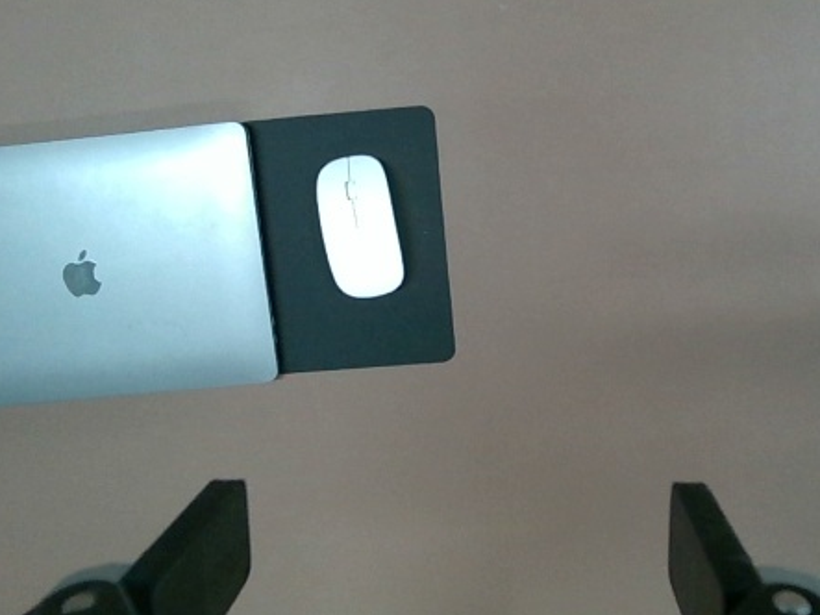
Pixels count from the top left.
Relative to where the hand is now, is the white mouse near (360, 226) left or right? left
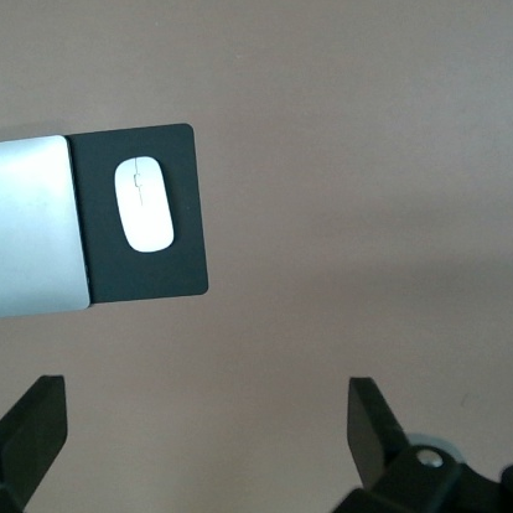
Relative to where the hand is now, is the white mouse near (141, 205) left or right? left
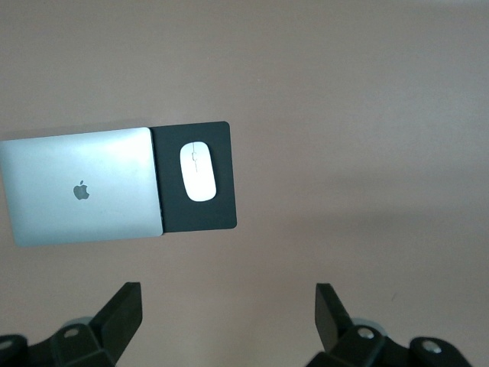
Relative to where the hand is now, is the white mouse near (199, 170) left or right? left
